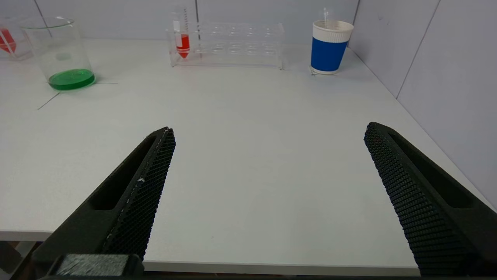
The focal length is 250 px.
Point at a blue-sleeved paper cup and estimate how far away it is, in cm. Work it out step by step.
Location: (330, 39)
Edges: (330, 74), (333, 28)
Apparent size = sqrt((333 - 330)^2 + (74 - 28)^2) = 46 px
Actual size ≈ 9.0 cm
Depth = focal length * actual size / apparent size = 250 * 9.0 / 46 = 48.9 cm
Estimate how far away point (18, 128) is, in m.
0.35
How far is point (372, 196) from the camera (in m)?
0.28
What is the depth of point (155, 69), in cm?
52.4
